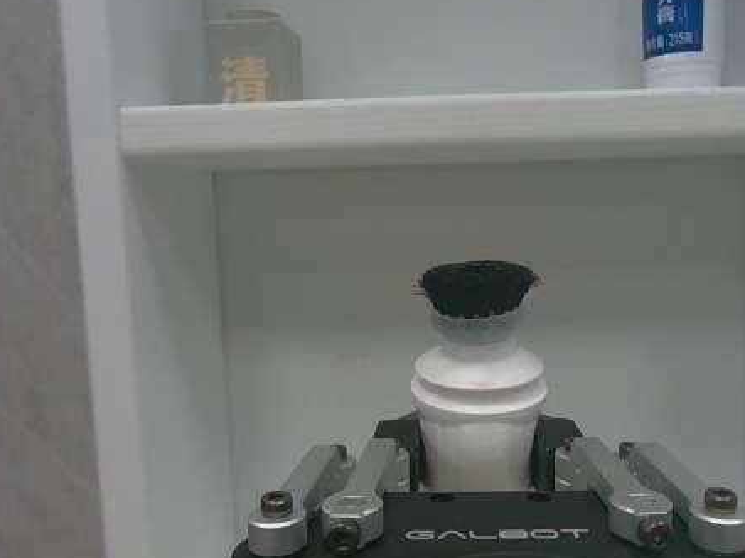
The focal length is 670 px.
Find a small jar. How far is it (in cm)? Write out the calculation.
Pixel: (253, 54)
Endpoints: (211, 58), (300, 53)
Apparent size = √((300 - 211)² + (58 - 53)²) = 89 px
Physical size ≈ 3.9 cm
Depth = focal length · physical size / apparent size = 670 · 3.9 / 89 = 29.4 cm
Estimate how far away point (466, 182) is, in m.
0.330
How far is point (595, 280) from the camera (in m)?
0.332
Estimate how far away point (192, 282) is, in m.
0.299
